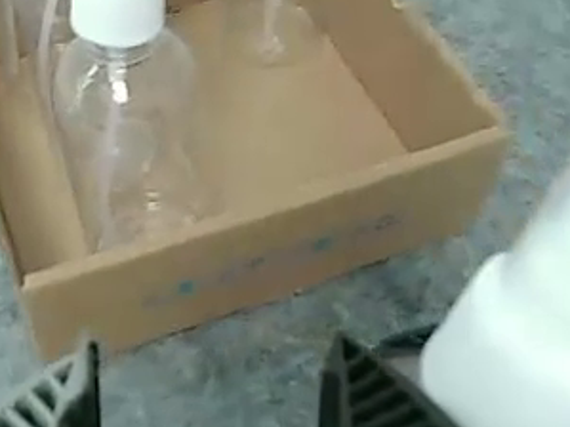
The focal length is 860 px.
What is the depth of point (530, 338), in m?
0.099
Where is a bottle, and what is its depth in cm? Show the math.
Pixel: (126, 75)
Opposite edges: (63, 53), (181, 40)
Size in pixels = sqrt((181 - 63)^2 + (53 - 40)^2) = 119 px
Actual size ≈ 3.3 cm
Distance = focal length * actual size / size in pixels = 860 * 3.3 / 119 = 23.8 cm
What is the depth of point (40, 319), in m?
0.251
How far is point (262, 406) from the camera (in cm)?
27.3
